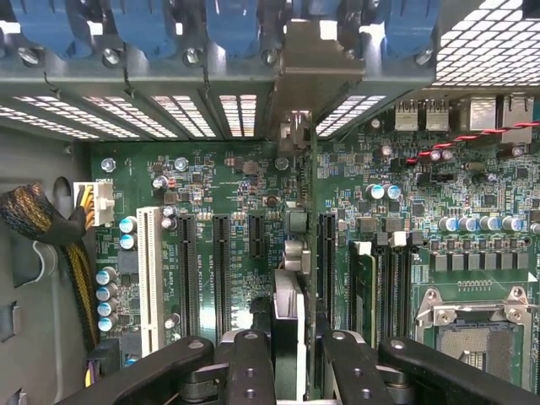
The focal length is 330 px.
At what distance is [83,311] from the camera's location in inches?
7.29

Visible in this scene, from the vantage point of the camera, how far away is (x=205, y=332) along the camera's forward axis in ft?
0.648

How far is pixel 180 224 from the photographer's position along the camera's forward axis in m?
0.192

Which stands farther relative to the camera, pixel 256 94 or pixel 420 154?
pixel 420 154

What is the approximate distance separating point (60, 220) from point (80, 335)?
0.090 meters

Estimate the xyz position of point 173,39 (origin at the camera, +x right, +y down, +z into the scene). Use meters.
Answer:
(-0.023, -0.040, 0.079)

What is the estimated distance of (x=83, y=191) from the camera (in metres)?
0.166

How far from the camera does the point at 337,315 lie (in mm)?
202

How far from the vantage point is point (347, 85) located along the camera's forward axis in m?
0.092

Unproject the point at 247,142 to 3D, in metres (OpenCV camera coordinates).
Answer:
(-0.013, -0.038, 0.195)

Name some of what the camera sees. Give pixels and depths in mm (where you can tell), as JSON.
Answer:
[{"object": "motherboard", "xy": [237, 203], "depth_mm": 196}, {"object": "gpu", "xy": [289, 337]}]

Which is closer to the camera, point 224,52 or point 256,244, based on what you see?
point 224,52

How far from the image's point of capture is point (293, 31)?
0.265 ft

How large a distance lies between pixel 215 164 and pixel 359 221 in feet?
0.301

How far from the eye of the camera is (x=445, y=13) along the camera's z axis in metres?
0.091

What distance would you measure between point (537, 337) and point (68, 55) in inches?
11.10

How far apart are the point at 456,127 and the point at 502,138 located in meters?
0.023

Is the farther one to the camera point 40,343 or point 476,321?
point 476,321
